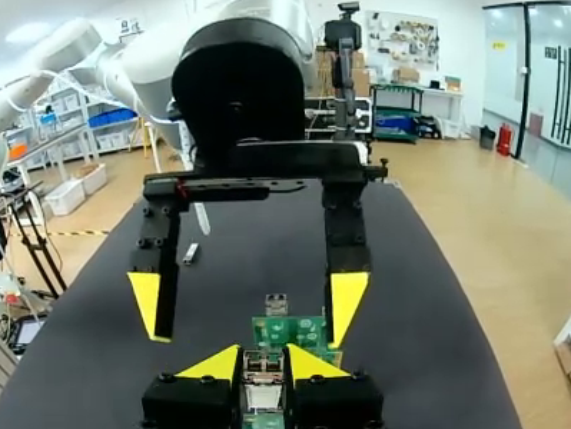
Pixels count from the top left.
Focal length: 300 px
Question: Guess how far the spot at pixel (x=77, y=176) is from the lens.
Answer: about 9.1 ft

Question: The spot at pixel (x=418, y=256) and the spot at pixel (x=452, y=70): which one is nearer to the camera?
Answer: the spot at pixel (x=418, y=256)

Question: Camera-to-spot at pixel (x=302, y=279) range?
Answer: about 1.5 ft

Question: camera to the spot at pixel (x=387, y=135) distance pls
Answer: about 11.4 ft

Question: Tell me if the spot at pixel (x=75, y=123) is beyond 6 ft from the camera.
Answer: yes

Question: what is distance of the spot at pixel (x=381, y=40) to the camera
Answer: about 11.2 ft

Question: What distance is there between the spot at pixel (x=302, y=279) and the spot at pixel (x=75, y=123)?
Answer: about 14.6 ft

